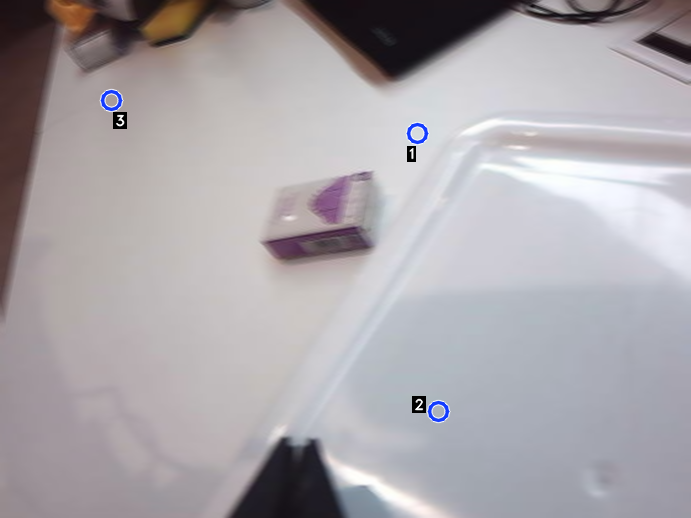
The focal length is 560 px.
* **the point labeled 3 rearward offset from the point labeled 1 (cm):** 33
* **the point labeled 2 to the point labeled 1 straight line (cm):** 24
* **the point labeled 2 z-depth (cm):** 28
